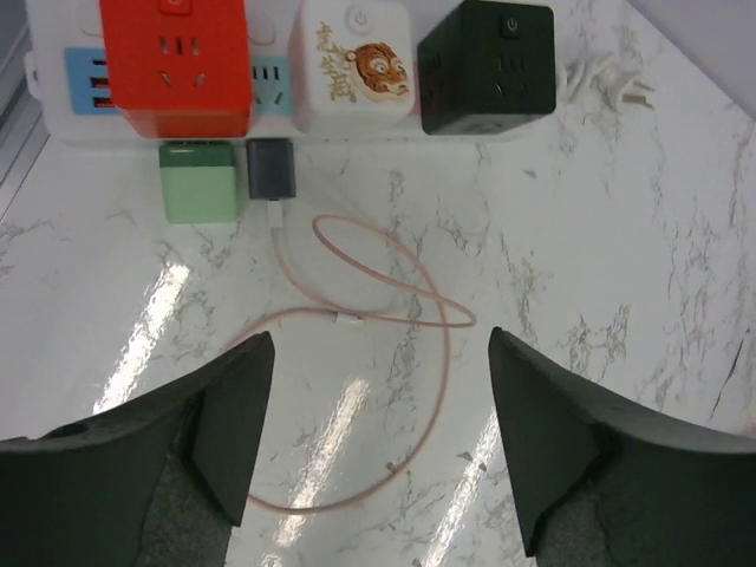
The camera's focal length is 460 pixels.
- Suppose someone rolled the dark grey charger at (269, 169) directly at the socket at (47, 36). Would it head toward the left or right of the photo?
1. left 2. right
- 1
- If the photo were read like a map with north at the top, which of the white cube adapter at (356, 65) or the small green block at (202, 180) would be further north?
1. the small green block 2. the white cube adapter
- 2
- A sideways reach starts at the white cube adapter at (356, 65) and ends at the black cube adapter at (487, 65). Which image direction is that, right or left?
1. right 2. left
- 1
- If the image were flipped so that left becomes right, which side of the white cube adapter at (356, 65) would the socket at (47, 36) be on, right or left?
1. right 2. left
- 1
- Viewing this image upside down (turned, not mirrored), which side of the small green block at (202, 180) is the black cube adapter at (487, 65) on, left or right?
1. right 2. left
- 2
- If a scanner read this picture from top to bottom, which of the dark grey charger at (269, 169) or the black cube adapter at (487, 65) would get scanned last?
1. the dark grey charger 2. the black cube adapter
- 1
